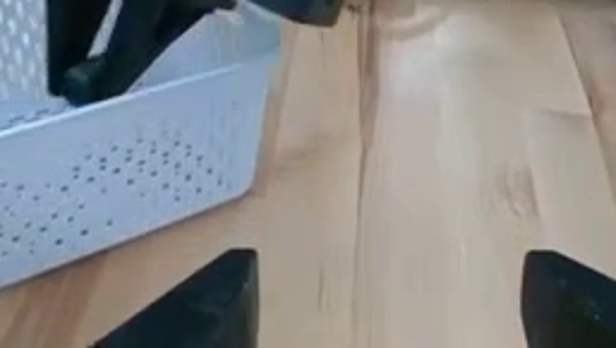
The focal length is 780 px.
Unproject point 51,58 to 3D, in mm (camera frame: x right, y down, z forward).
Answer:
(-112, -50, 340)

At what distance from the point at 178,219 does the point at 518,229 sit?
165 millimetres

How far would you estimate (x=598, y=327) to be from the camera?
0.269 ft

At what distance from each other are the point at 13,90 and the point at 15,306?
5.64 inches

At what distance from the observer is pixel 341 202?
0.39 meters

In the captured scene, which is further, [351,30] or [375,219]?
[351,30]

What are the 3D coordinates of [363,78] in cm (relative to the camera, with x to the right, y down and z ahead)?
(3.4, -5.9, 47.6)

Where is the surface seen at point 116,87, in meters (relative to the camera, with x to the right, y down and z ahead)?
(-0.083, -0.038, 0.340)

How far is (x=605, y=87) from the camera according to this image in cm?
48.7

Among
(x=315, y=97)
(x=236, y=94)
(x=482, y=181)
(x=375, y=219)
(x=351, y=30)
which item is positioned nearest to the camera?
(x=236, y=94)

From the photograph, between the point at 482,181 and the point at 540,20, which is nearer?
the point at 482,181

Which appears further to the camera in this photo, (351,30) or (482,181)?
(351,30)

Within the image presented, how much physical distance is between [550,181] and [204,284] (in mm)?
348

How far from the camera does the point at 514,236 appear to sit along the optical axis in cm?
37.9

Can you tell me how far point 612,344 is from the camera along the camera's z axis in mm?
79

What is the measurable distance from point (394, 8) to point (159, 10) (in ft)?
0.87

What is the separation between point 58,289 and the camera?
13.23 inches

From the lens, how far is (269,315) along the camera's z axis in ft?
1.09

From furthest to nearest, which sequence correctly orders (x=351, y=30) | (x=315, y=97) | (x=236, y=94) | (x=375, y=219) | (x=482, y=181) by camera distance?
1. (x=351, y=30)
2. (x=315, y=97)
3. (x=482, y=181)
4. (x=375, y=219)
5. (x=236, y=94)

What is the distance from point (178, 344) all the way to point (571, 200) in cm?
35.6

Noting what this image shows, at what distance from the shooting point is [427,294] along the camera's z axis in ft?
1.14

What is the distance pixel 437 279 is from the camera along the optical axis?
1.159 feet

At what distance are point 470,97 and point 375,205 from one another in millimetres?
119
